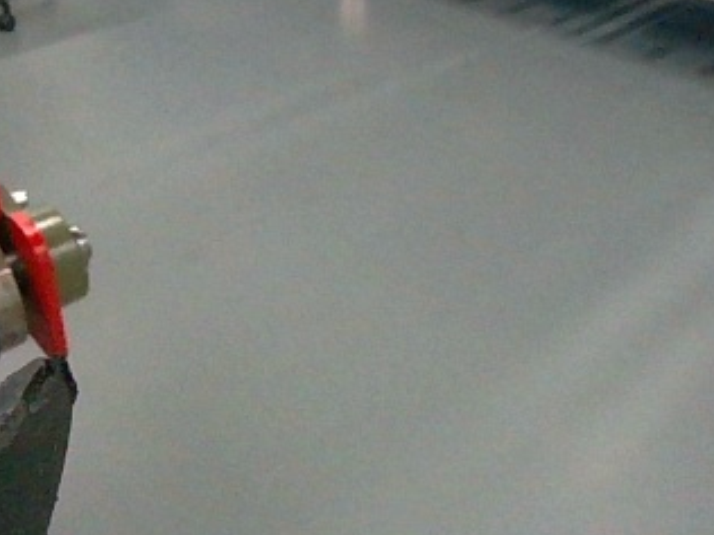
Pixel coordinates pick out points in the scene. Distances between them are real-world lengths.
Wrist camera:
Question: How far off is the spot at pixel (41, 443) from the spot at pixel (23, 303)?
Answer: 467 mm

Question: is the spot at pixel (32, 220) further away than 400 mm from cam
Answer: yes

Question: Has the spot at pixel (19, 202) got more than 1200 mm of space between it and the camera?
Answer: no

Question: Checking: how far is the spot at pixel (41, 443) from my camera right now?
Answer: 93 mm

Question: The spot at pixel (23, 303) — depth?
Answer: 531 mm

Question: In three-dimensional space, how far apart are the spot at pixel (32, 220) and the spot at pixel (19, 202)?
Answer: 48 mm

